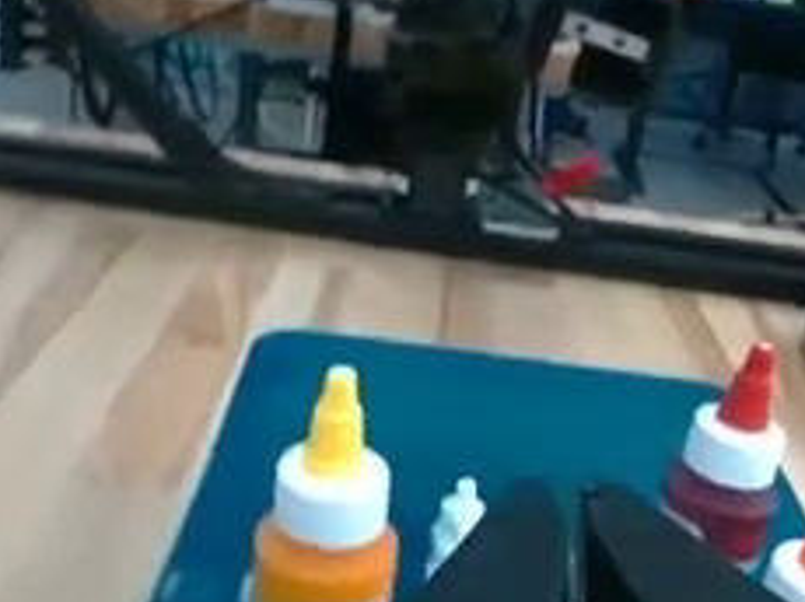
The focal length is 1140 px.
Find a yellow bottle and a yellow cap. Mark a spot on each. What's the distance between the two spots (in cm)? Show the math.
Yellow bottle: pixel (327, 547), depth: about 26.6 cm
Yellow cap: pixel (334, 428), depth: about 26.6 cm
Offset across the image: about 2.8 cm
Depth offset = 26.6 - 26.6 = 0.0 cm
Total distance = sqrt(offset across the image^2 + depth offset^2) = sqrt(2.8^2 + 0.0^2) = 2.8 cm
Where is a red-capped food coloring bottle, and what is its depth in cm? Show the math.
Location: (722, 495)
Edges: (690, 427), (780, 466)
Apparent size = sqrt((780 - 690)^2 + (466 - 427)^2) = 98 px
True size: about 2.8 cm
Depth = focal length * true size / apparent size = 1140 * 2.8 / 98 = 32.6 cm
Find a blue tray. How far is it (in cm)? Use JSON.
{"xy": [481, 418], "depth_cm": 43.9}
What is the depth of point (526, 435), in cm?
44.1
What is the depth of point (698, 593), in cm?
8.0
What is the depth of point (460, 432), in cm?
44.0
